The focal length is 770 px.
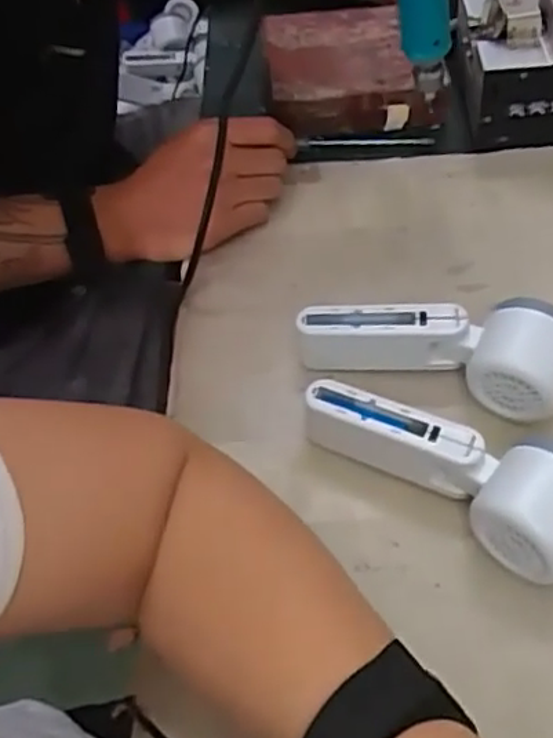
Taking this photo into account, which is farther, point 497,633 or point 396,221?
point 396,221

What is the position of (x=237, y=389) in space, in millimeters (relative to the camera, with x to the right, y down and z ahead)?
(-22, 10, 487)

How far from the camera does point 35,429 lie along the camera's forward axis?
31.5cm

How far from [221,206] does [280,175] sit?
0.056 meters

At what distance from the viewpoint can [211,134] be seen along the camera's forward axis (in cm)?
52.7

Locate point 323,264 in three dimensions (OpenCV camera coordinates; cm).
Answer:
(3.4, -7.5, 53.8)

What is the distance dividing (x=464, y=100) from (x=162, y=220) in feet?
0.915

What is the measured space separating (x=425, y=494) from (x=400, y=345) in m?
0.091

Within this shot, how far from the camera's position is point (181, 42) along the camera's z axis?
109.9 cm

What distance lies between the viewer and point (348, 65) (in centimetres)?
61.2

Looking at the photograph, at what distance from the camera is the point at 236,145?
53.7 cm

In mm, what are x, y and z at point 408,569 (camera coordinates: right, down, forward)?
(72, 105, 423)

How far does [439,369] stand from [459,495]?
0.083m

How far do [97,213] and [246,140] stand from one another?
0.117m

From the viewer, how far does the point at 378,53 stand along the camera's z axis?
0.613 m

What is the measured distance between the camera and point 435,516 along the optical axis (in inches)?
16.99

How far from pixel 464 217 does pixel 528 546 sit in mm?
261

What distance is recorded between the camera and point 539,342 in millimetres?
429

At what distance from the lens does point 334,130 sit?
608 mm

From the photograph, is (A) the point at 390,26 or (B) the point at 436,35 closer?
(B) the point at 436,35

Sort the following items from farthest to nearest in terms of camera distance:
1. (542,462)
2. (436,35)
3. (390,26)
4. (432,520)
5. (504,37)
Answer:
(390,26), (504,37), (436,35), (432,520), (542,462)

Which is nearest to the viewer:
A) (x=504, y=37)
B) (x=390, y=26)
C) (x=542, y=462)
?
(x=542, y=462)

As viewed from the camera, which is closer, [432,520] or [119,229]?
[432,520]
